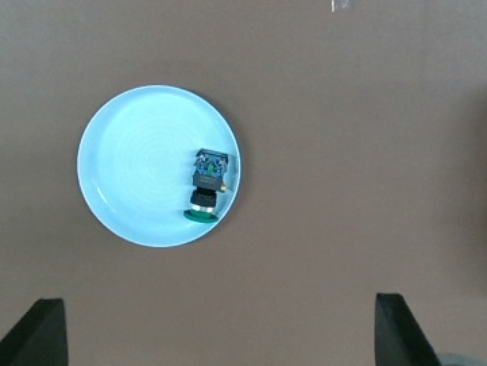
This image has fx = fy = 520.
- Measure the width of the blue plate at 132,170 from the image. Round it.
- I'd put it at 18cm.
